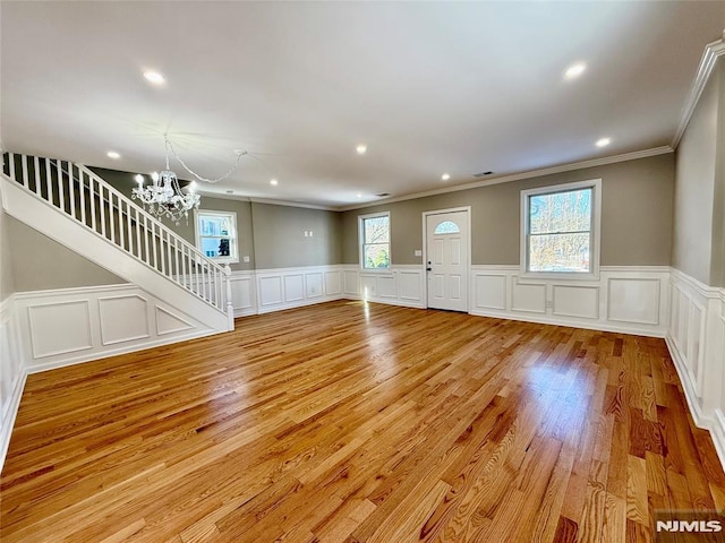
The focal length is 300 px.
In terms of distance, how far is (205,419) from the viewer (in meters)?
2.32

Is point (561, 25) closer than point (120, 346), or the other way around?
point (561, 25)

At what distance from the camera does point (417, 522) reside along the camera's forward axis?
4.59ft

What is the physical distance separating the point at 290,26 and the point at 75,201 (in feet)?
13.8

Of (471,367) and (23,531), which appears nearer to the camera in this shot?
(23,531)

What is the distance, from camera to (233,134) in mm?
3049

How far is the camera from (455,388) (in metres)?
2.70

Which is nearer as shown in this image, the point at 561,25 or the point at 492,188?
the point at 561,25

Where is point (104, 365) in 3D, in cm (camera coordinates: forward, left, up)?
(352, 305, -112)

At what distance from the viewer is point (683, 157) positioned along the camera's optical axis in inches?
124

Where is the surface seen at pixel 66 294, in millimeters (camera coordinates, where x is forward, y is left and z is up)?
(3580, 3565, -280)

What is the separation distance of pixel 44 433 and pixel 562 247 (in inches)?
247

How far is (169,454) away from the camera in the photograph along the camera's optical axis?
6.34 feet

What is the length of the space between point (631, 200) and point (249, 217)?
6.54 meters

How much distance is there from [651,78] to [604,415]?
256 centimetres

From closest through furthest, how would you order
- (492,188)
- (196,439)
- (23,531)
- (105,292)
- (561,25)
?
(23,531) → (561,25) → (196,439) → (105,292) → (492,188)

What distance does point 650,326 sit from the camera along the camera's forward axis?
4.04m

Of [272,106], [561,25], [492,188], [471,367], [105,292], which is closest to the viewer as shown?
[561,25]

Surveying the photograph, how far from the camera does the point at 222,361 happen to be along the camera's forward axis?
357 centimetres

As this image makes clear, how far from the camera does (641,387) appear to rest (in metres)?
2.62

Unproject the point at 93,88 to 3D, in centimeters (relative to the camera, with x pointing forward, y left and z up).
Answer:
(219, 198, 134)

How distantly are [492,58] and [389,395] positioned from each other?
265 cm

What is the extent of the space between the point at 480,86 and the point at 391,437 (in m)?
2.66
